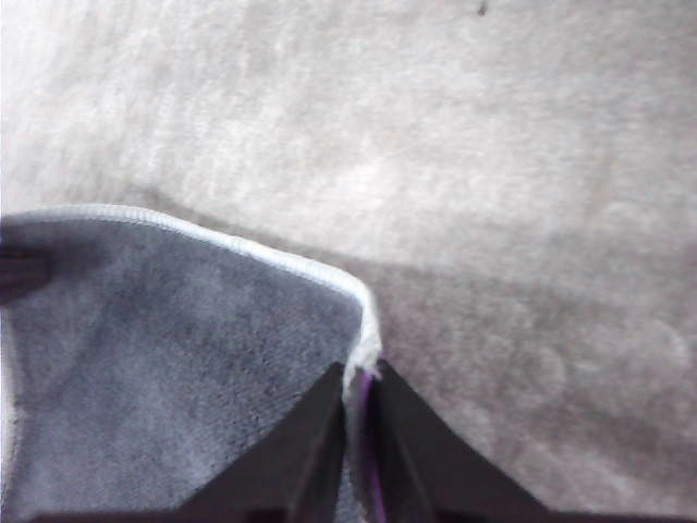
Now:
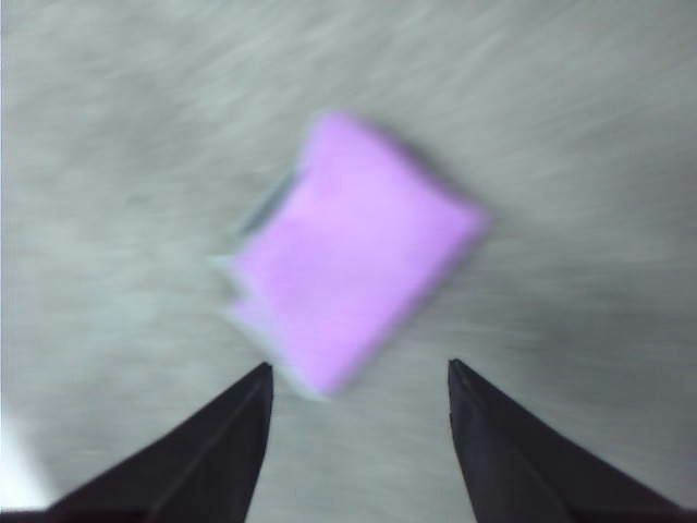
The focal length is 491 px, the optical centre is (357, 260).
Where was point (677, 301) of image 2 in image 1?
out of view
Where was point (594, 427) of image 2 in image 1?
out of view
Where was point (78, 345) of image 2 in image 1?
out of view
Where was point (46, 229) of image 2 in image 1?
out of view
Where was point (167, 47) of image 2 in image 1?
out of view
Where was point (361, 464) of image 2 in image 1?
out of view
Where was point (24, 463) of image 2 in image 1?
out of view
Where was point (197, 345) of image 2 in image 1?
out of view
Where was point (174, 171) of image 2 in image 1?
out of view
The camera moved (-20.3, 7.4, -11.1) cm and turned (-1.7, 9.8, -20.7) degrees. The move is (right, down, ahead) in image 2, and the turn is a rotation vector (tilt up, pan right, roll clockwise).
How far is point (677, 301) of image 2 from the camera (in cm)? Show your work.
Match in image 1: out of view, so can't triangulate
Depth by eye ≈ 23.5 cm
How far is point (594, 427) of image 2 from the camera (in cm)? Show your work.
Match in image 1: out of view, so can't triangulate
Depth by eye ≈ 23.0 cm
